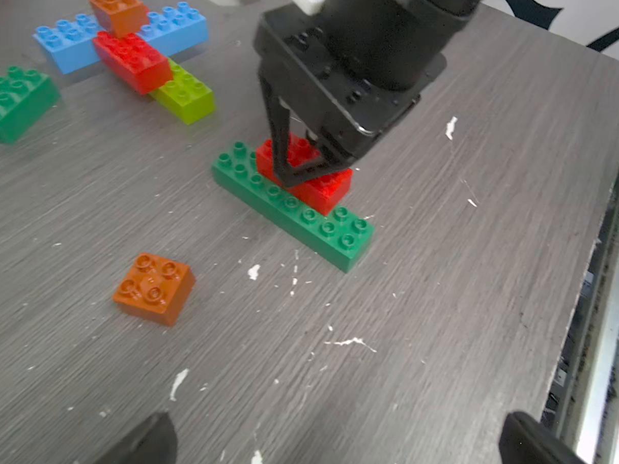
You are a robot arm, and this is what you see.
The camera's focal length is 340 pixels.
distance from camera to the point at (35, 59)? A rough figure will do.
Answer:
around 14 inches
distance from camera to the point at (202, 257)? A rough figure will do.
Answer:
around 9 inches
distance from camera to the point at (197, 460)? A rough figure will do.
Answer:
around 7 inches
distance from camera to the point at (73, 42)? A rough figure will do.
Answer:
around 12 inches
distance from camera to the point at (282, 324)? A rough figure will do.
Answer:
around 9 inches
